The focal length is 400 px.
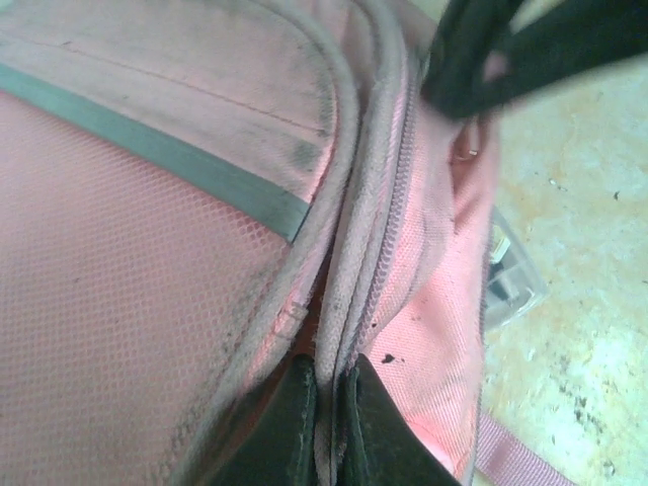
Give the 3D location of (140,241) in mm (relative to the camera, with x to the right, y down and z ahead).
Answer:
(-72, -1, 157)

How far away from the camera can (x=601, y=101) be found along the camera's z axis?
25.3 centimetres

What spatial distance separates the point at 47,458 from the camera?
0.134 metres

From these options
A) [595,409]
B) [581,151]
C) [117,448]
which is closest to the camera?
[117,448]

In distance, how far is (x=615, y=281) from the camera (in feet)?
0.715

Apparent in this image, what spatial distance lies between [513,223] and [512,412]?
0.104 m

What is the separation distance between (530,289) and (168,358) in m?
0.189

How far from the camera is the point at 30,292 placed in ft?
0.523

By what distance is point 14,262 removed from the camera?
0.165 meters

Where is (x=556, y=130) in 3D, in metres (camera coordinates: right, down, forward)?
(0.149, -0.071, 0.249)

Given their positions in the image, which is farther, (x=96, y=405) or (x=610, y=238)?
(x=610, y=238)

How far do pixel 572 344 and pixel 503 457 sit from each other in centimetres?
6.9

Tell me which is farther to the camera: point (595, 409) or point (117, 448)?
point (595, 409)

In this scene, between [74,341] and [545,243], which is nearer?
[74,341]

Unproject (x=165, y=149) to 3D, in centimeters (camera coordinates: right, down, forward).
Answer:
(-6.8, -4.1, 17.3)

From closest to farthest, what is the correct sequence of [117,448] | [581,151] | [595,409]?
[117,448], [595,409], [581,151]

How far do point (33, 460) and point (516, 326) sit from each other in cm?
22.2

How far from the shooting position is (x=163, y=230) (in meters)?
0.157

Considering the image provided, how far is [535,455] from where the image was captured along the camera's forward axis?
193mm

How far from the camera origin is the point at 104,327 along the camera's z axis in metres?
0.146

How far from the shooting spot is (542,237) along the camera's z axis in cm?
22.9

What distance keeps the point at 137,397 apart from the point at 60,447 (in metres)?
0.033

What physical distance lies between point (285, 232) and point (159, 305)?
0.054 m
